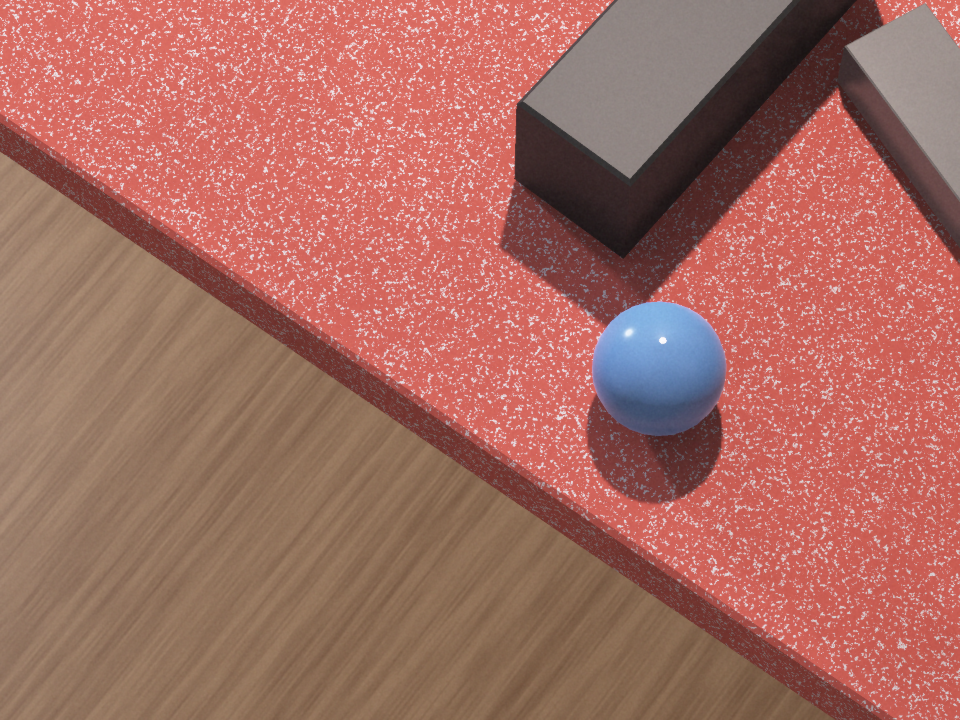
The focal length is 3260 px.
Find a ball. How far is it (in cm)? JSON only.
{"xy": [659, 368], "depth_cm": 101.8}
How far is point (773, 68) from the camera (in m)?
1.084
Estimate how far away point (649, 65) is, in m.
1.047
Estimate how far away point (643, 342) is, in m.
1.020
